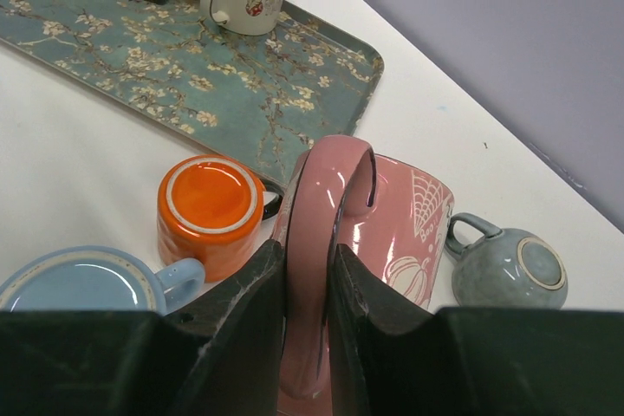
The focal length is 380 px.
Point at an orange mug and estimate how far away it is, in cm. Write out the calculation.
Pixel: (214, 210)
Edges: (158, 188), (254, 243)
Size in pixels = √((254 − 158)² + (243 − 188)²) = 111 px
True size ≈ 8.5 cm
Depth = focal length × true size ÷ size in pixels = 380 × 8.5 ÷ 111 = 29.1 cm
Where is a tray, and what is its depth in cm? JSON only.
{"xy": [255, 94], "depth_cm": 46.4}
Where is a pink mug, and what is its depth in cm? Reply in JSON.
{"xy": [365, 203], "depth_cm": 15.0}
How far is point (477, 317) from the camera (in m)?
0.034
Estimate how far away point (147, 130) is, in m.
0.400
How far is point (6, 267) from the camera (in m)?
0.299
